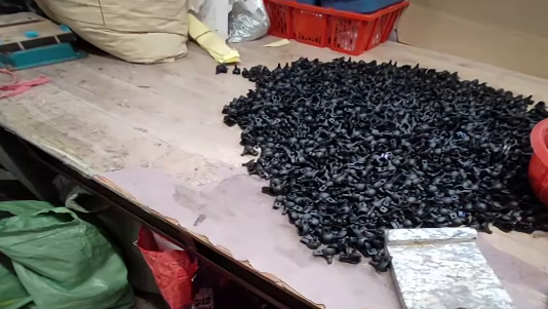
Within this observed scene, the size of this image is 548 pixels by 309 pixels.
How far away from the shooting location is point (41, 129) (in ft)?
1.953

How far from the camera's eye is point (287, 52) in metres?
0.932

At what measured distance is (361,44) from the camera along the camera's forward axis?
0.949 m

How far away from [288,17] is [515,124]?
661 millimetres

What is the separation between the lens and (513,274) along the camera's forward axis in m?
0.326

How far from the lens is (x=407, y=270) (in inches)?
12.29

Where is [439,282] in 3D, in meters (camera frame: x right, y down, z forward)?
(0.175, 0.175, 0.299)

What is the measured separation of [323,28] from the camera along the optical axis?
955 millimetres

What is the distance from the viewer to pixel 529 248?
364mm

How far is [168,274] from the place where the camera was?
0.496 m

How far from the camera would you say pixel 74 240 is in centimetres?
62.4

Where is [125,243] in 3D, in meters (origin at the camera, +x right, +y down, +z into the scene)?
(-0.371, 0.291, 0.764)

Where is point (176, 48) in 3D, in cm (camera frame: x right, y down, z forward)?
(-22.2, -29.5, 89.5)
